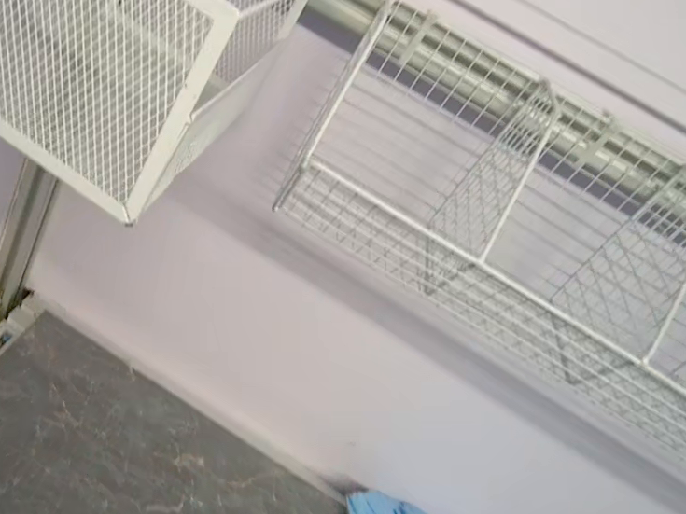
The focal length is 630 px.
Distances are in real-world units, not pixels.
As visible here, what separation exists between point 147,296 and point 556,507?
1.451 feet

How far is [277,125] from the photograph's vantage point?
0.57 meters

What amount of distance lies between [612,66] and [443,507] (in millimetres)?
407

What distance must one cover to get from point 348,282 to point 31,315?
0.33 meters

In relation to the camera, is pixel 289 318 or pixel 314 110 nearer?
pixel 314 110

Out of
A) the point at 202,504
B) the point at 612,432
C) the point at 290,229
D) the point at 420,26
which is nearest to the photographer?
the point at 420,26

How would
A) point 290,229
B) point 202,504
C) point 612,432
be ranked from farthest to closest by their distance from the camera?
point 612,432
point 290,229
point 202,504

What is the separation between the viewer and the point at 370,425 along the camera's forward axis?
67.2 cm

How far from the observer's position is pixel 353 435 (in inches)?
26.65

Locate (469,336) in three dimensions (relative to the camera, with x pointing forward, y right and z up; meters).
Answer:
(0.641, 0.105, -0.070)

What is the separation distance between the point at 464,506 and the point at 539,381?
0.483 feet

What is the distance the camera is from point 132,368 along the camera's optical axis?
0.63m

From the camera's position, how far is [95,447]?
0.52 meters

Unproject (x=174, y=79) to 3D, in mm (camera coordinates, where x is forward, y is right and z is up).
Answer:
(260, -70, 70)

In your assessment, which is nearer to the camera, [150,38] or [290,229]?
[150,38]

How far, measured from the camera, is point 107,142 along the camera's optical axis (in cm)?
26.8

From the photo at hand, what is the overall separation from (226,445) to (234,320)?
0.12 m

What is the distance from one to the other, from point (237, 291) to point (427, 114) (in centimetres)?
22.3

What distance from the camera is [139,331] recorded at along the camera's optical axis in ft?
2.12

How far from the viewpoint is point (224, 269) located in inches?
24.41

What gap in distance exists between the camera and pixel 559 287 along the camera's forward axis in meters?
0.60

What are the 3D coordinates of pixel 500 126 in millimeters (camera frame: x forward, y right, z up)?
(553, 109, 91)

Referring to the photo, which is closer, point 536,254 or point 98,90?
point 98,90
